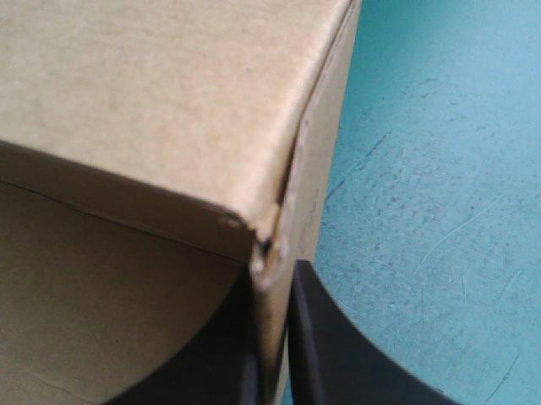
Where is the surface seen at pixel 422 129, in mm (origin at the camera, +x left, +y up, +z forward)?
(-119, 41, 326)

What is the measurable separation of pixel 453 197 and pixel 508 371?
4.44 inches

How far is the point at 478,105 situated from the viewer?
0.338 m

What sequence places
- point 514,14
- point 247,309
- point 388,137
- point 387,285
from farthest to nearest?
point 514,14 > point 388,137 > point 387,285 > point 247,309

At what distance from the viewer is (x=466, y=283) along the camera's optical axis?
10.30 inches

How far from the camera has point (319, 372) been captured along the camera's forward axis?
68 millimetres

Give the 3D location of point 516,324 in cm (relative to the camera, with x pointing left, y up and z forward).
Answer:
(-14.6, -8.4, 24.9)

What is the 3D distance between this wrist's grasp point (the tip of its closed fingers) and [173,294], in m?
0.120

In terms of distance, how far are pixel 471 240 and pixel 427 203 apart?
0.118ft

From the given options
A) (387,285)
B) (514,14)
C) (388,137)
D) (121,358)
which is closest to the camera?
(121,358)

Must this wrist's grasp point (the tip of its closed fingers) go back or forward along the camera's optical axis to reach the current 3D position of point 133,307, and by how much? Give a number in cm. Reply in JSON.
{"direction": "forward", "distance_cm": 10.2}

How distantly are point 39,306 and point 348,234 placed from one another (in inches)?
7.35

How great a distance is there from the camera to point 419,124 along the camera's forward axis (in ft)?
1.078

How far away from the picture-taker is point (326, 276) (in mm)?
264

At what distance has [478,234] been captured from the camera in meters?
0.279

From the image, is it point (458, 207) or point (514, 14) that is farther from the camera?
point (514, 14)

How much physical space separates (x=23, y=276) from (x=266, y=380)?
0.188 m

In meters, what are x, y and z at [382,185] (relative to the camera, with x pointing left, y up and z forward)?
(-0.081, -0.002, 0.300)

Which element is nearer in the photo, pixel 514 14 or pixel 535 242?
pixel 535 242

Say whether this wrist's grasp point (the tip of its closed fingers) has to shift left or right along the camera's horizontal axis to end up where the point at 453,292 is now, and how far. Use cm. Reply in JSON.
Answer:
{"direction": "right", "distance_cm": 11.2}

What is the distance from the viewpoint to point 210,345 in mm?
77

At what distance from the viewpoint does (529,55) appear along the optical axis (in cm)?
36.8

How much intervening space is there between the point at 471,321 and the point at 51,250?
0.801 ft

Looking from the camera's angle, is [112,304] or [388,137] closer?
[112,304]

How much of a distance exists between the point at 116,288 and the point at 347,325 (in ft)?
0.573

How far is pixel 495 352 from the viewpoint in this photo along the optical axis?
0.789ft

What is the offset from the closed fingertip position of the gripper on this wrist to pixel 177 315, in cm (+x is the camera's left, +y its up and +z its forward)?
(5.1, -3.9, 10.1)
